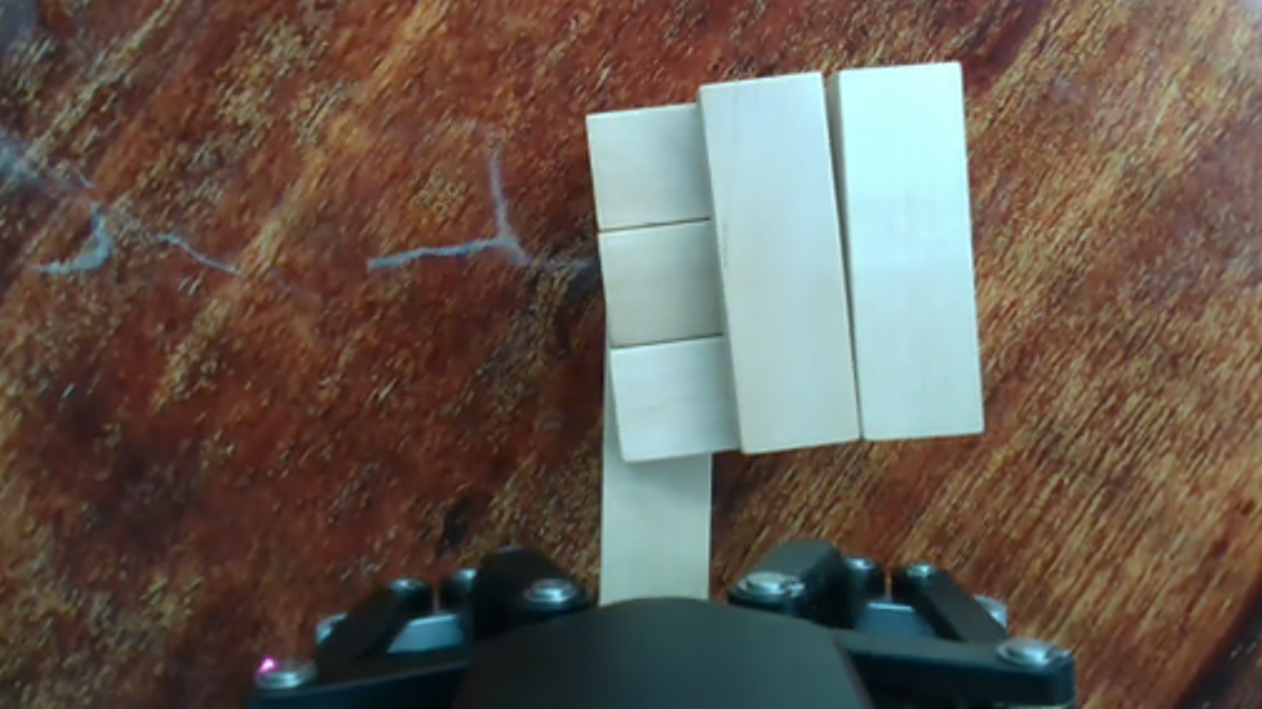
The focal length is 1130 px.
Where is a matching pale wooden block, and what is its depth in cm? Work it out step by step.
Location: (657, 522)
Opposite edges: (601, 492), (709, 494)
Span in the image = sqrt((709 - 601)**2 + (494 - 492)**2) = 108 px
Real span ~ 2.4 cm
Depth = focal length * real span / span in the image = 1130 * 2.4 / 108 = 25.1 cm
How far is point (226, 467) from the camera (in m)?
0.327
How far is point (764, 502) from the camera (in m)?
0.334
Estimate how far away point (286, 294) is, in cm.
32.7
